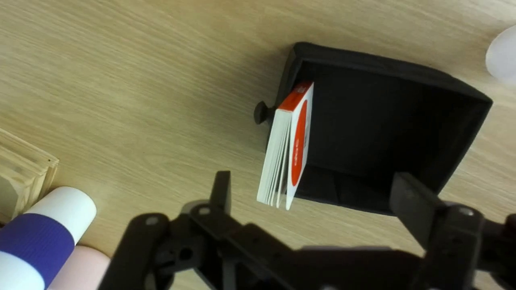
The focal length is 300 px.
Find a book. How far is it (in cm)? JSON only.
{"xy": [287, 145], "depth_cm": 23.1}
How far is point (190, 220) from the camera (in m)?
0.111
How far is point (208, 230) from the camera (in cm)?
10.4
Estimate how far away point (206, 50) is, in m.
0.301
